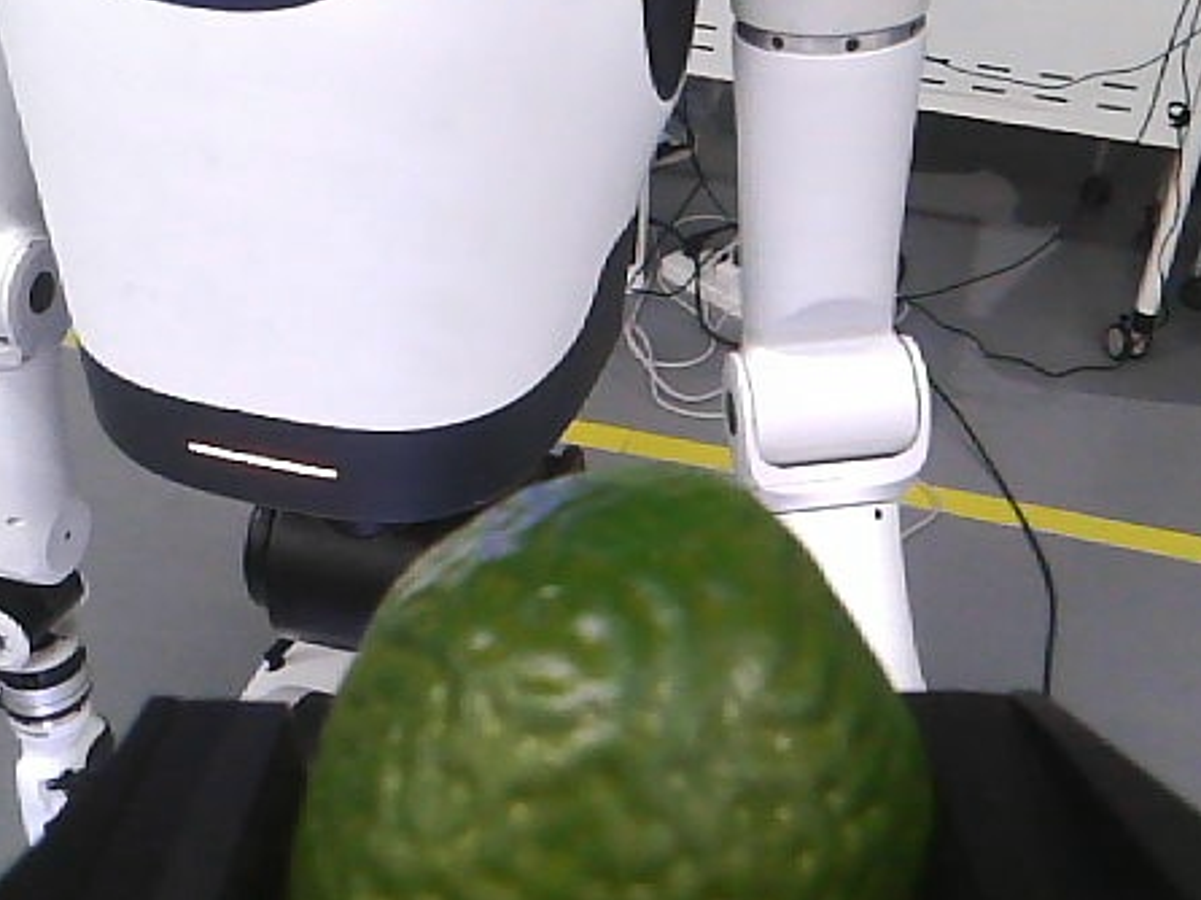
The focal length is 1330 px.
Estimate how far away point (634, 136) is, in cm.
59.8
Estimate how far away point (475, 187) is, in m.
0.549
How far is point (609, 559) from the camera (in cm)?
9.7
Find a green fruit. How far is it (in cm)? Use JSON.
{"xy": [612, 831], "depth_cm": 8.8}
